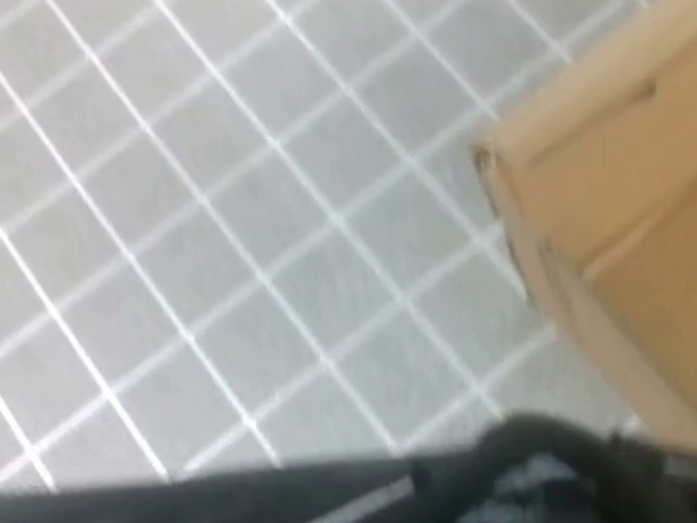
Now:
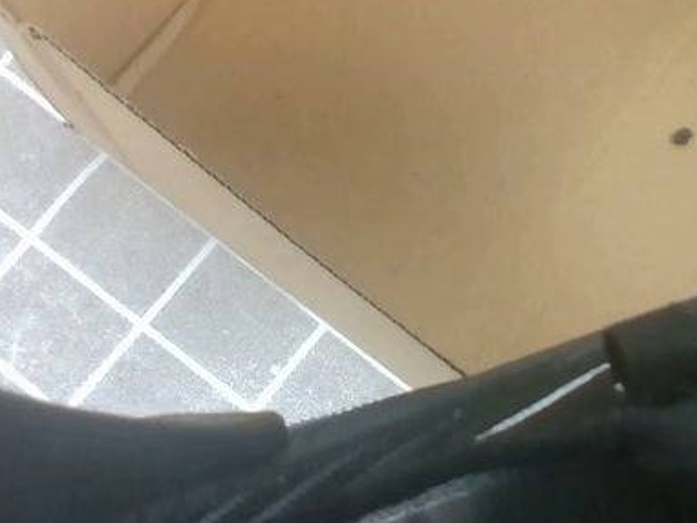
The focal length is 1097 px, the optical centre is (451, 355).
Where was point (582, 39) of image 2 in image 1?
out of view
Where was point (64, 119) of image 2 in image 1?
[528, 297]
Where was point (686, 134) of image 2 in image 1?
out of view
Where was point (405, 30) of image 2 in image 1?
out of view
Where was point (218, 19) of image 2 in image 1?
[679, 228]
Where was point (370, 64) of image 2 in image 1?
out of view
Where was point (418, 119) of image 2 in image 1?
out of view
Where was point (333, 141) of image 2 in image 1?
out of view
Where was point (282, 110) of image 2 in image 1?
out of view
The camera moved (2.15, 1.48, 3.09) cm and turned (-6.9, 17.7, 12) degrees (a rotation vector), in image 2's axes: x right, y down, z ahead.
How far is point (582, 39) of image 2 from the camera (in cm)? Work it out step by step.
Same point in image 1: out of view, so can't triangulate
Depth by eye ≈ 39.7 cm
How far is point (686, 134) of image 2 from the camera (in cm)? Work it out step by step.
Same point in image 1: out of view, so can't triangulate
Depth by eye ≈ 39.4 cm
